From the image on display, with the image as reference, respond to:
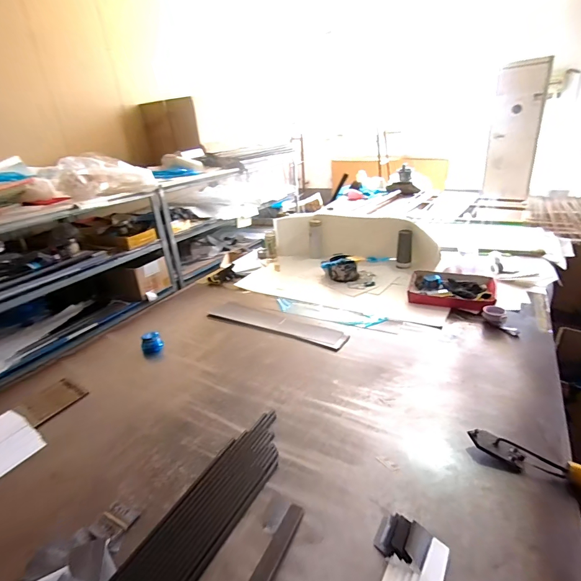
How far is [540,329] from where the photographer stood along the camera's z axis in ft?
3.76

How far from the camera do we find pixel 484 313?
118.9 centimetres

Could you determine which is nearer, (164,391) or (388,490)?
(388,490)

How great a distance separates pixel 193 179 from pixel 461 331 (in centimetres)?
204.0

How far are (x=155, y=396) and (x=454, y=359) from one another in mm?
874

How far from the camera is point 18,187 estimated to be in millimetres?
1850

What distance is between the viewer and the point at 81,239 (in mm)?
2154

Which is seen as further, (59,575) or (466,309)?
(466,309)

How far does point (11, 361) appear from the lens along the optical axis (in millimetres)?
1678

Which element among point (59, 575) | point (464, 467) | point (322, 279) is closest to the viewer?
point (59, 575)

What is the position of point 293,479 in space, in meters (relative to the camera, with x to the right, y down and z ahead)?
(0.007, 0.396, 0.735)

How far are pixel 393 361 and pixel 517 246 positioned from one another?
126.4 centimetres

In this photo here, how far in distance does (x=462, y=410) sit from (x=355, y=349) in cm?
36.0

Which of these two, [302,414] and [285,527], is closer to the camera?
[285,527]

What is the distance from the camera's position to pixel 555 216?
218.1cm

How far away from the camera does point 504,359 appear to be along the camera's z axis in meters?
1.02

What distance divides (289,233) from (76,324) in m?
1.33

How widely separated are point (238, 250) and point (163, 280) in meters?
0.75

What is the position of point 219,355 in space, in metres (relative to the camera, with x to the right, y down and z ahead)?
(-0.237, 0.219, 1.173)

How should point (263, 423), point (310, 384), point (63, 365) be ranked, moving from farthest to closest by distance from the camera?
point (63, 365) > point (310, 384) > point (263, 423)

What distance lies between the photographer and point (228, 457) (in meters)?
0.79

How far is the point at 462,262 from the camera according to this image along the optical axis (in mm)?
1495

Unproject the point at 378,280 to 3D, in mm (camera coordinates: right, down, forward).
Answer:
(397, -43, 1576)
